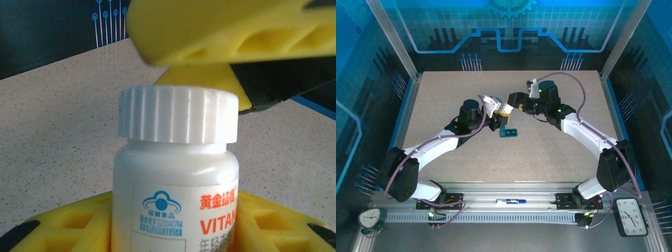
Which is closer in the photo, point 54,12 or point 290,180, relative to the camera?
point 290,180

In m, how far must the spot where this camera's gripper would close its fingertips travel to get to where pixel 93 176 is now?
0.254

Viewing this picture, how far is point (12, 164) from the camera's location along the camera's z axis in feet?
1.002

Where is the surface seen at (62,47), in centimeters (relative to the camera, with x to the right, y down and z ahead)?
(-26.4, -19.6, 50.9)

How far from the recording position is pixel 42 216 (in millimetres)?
65

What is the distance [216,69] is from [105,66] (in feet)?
1.542

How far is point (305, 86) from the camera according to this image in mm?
109

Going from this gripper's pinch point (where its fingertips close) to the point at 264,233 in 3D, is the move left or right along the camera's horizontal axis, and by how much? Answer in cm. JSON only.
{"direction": "right", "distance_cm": 2.6}

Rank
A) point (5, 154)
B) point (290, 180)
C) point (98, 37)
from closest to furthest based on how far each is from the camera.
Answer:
point (5, 154) < point (290, 180) < point (98, 37)

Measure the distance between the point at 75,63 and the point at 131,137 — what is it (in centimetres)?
54.3

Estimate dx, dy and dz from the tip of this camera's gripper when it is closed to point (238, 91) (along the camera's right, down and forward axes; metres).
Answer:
(0.042, -0.055, 0.032)

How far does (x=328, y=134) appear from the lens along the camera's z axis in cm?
48.9

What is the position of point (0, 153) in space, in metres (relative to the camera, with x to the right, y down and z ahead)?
(-0.261, 0.043, 0.314)

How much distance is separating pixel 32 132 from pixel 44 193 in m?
0.122

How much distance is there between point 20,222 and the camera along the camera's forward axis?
25.4 cm

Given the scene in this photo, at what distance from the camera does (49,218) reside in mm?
64

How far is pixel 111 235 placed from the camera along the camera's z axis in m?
0.071

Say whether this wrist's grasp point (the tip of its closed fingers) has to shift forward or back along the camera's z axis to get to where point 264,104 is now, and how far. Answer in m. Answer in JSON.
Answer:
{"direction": "forward", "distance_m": 0.033}

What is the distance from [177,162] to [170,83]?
0.253ft

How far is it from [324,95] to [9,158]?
2.458ft

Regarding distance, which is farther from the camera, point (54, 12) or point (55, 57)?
point (55, 57)

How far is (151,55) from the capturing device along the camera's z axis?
0.048 m

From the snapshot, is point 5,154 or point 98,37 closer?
point 5,154

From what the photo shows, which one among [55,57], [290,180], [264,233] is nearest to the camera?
[264,233]

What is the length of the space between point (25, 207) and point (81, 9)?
0.458 m

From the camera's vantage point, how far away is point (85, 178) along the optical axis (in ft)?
1.016

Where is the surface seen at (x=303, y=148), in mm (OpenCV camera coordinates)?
(294, 50, 438)
